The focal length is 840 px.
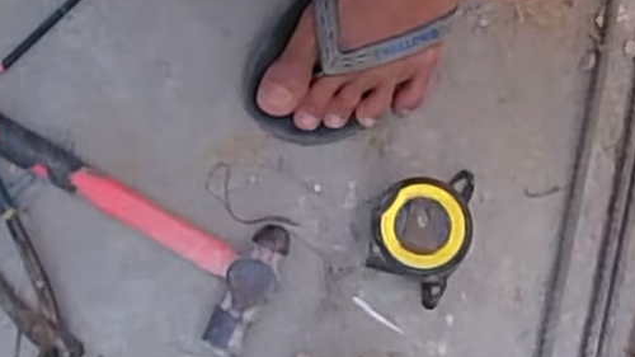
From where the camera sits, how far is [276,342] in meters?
0.612

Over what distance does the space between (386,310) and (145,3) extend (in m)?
0.295

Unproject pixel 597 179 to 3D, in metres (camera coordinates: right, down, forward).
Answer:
(0.206, 0.000, 0.636)

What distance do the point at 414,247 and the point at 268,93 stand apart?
15.1 centimetres

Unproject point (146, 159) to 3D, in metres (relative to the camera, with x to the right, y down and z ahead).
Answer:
(-0.129, -0.015, 0.634)

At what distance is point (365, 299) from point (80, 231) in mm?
214

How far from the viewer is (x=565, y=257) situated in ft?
2.039

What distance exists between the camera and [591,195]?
2.083 ft

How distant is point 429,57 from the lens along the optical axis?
617 mm

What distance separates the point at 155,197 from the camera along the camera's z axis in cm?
63.2

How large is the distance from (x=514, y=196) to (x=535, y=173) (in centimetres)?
2.3

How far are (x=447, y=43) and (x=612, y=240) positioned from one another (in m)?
0.187

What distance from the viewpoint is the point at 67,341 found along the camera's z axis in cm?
58.7

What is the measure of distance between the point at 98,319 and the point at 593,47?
420mm

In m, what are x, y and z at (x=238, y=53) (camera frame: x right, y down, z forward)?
(-0.061, -0.096, 0.642)

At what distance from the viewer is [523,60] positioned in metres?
0.646

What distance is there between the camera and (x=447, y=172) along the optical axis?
0.635 meters

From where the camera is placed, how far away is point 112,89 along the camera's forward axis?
638 mm
